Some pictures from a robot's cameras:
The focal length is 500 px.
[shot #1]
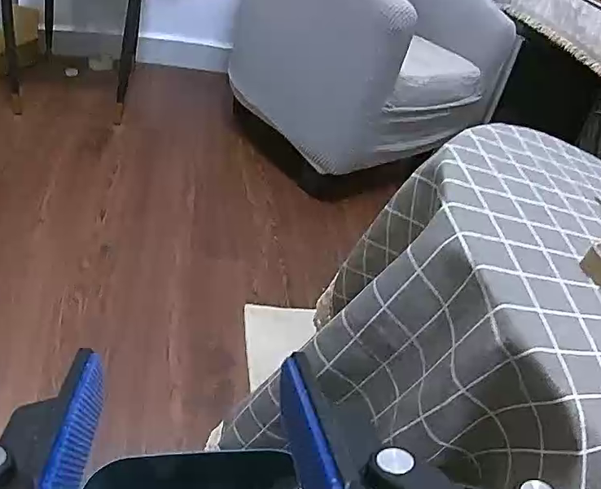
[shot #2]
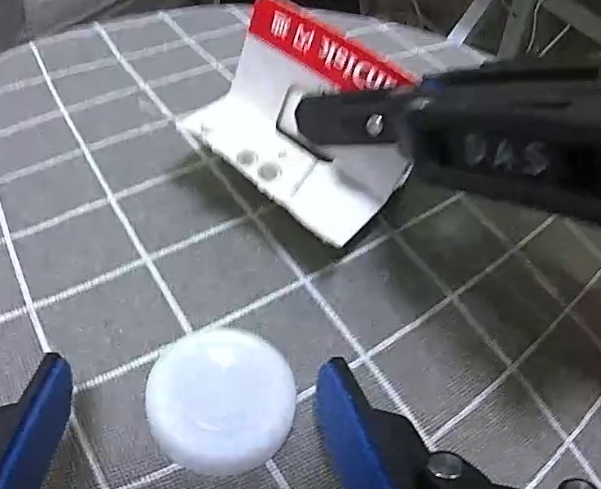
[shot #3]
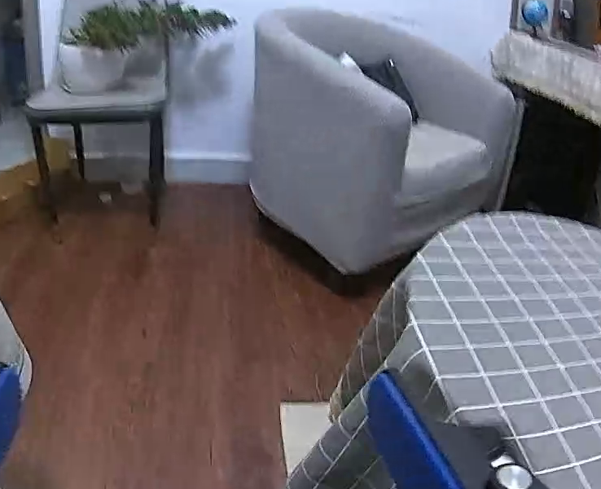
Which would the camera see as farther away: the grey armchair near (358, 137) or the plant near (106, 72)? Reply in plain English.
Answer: That would be the plant.
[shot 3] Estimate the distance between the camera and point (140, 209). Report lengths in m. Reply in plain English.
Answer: Looks like 1.649 m.
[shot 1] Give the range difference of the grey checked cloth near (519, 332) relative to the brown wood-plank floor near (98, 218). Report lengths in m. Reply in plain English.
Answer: Something like -0.719 m.
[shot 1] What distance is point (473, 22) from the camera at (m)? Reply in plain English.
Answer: 1.342 m or so.
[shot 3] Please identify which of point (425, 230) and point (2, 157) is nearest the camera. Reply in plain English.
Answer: Point (425, 230), by the look of it.
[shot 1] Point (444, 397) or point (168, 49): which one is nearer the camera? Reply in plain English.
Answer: Should be point (444, 397).
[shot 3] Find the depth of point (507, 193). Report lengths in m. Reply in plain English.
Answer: It's 1.799 m away.
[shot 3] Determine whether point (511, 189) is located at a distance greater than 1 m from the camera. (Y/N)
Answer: Y
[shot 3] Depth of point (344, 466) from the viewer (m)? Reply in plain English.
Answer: Roughly 0.461 m from the viewpoint.
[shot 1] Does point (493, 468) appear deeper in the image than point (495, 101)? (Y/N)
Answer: N
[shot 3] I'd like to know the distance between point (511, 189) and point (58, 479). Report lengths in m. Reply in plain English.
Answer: Best guess: 1.731 m.
